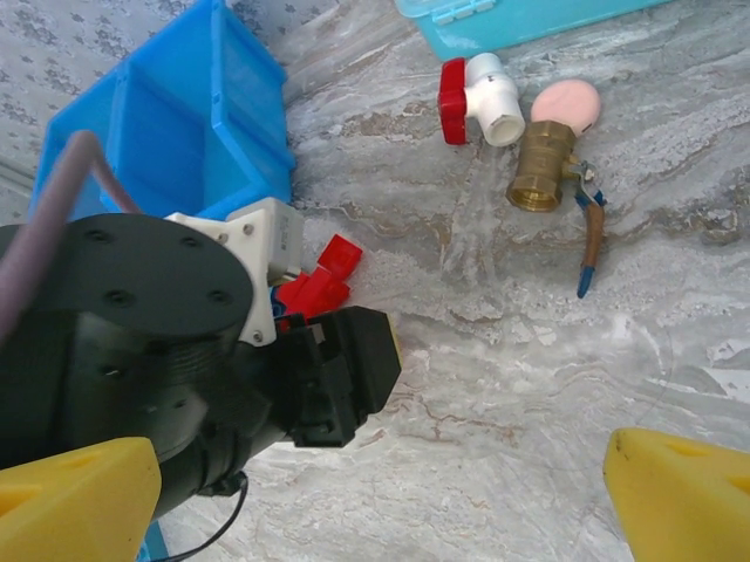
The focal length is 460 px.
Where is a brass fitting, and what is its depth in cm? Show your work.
Pixel: (545, 158)
Edge pixels: (533, 211), (558, 123)
Span in pixels = √((558 − 533)² + (211 − 123)²) = 91 px
Physical span ≈ 6.3 cm
Distance = focal length × physical span / span in pixels = 460 × 6.3 / 91 = 31.8 cm
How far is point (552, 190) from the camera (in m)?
0.31
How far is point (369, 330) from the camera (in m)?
0.26
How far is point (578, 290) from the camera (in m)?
0.29
